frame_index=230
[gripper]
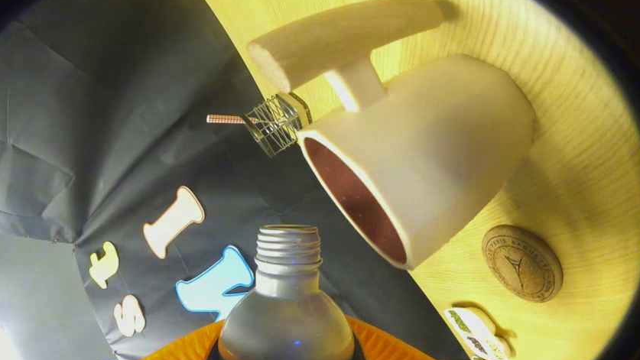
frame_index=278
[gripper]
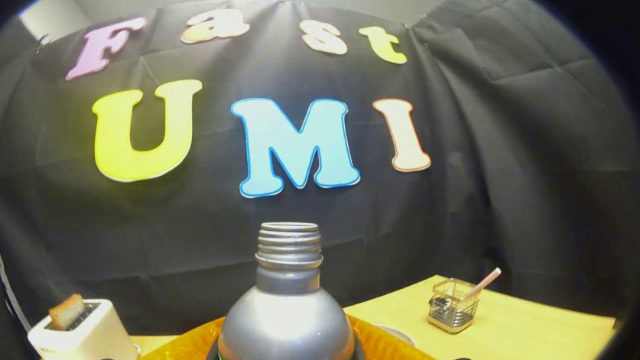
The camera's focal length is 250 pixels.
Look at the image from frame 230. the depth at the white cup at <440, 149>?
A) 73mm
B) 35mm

A

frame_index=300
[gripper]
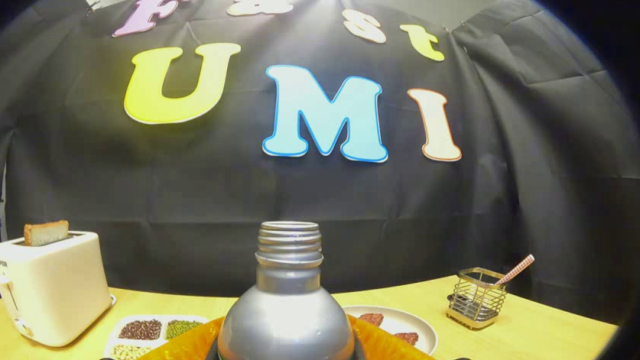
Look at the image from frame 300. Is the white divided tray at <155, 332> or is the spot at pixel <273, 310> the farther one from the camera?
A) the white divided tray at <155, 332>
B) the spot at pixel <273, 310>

A

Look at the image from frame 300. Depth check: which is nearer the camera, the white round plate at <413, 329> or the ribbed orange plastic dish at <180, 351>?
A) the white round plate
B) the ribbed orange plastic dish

B

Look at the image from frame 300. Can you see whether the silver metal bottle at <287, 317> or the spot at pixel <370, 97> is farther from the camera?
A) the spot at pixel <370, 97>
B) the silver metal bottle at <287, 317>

A

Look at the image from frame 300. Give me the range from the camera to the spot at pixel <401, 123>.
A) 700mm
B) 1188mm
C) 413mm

A

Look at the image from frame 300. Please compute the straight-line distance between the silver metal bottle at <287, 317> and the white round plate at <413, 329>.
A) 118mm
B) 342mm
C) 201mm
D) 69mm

B

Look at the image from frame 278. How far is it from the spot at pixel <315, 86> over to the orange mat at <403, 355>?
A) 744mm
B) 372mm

A

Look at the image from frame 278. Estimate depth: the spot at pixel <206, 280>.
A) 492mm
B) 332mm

A

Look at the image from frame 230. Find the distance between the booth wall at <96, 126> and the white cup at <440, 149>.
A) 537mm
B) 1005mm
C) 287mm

B

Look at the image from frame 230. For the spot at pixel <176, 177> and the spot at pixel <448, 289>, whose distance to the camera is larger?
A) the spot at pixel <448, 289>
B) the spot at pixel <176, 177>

B

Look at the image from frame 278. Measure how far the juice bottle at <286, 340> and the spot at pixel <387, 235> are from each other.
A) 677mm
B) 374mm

A

